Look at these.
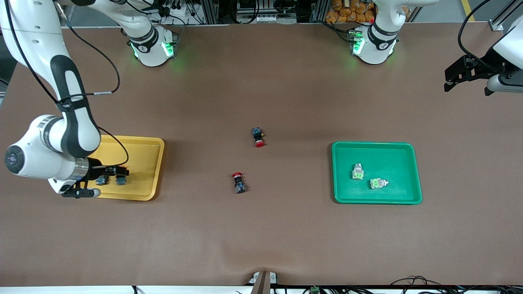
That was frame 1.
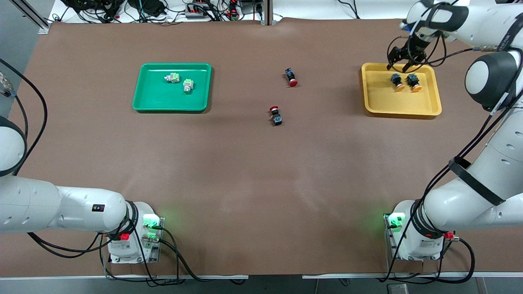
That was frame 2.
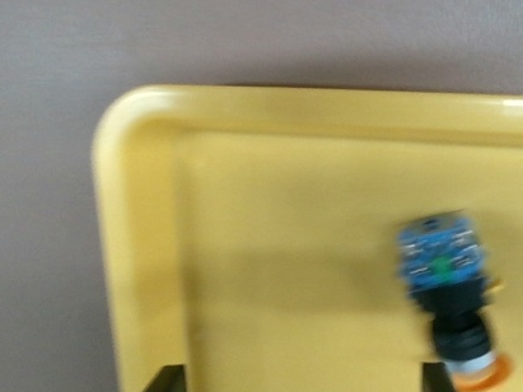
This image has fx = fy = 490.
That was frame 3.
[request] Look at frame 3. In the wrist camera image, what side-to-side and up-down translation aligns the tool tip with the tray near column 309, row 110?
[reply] right: 0.0 cm / up: 9.2 cm
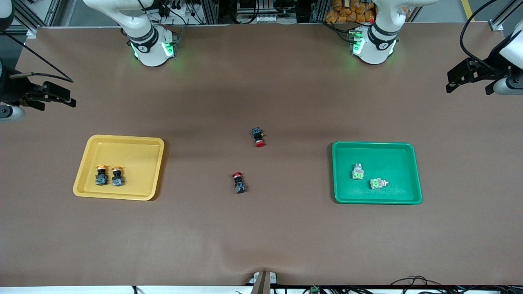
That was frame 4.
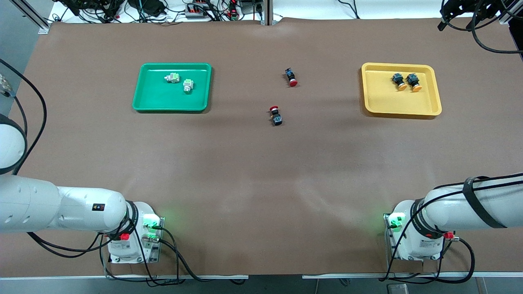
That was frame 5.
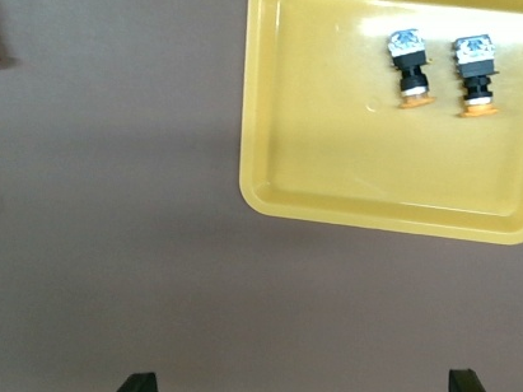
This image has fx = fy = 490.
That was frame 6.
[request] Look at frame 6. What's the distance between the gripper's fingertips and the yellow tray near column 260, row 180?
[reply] 40.9 cm
